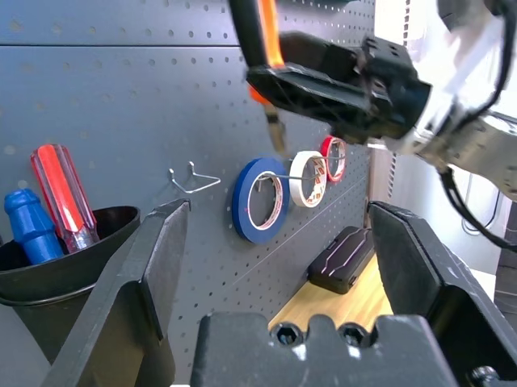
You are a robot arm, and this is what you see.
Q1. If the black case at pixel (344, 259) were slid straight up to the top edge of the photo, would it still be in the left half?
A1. no

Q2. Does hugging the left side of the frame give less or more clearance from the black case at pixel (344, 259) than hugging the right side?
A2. more

